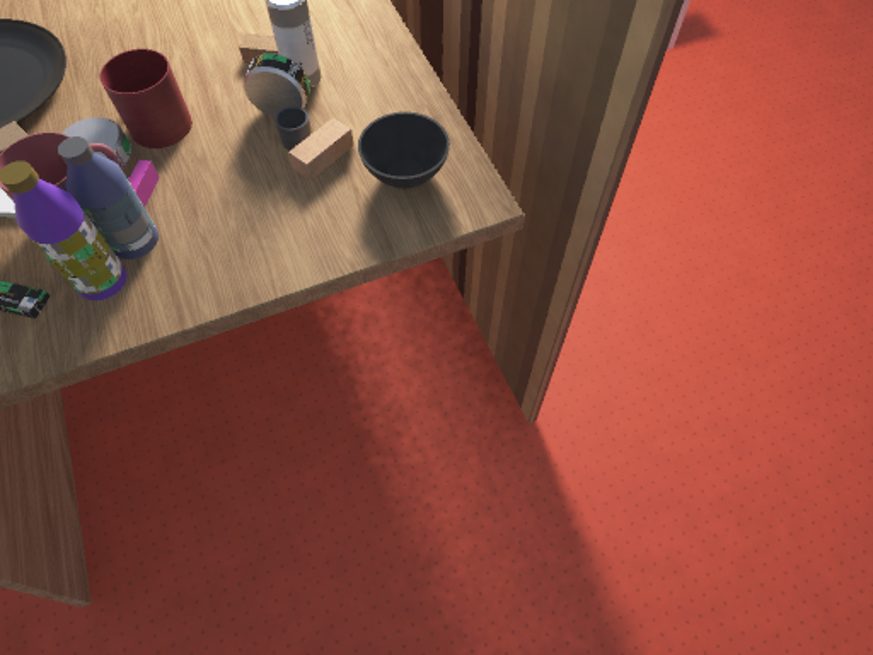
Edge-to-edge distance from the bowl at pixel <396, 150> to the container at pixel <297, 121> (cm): 8 cm
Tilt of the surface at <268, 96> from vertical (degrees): 0 degrees
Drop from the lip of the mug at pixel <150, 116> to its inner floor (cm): 9 cm
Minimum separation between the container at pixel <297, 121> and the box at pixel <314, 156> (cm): 1 cm
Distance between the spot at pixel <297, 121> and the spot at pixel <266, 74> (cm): 7 cm
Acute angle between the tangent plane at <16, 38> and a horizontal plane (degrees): 16 degrees
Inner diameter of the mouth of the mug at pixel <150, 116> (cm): 8 cm
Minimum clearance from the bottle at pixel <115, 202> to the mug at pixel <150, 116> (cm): 12 cm
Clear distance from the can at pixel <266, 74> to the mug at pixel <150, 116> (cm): 8 cm
